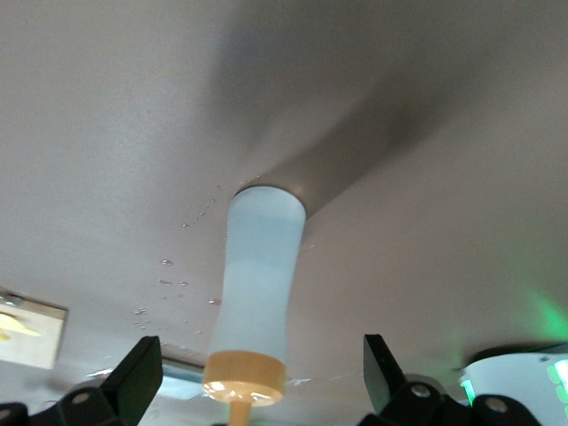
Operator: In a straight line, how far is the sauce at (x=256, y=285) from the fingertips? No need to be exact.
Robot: 86 mm
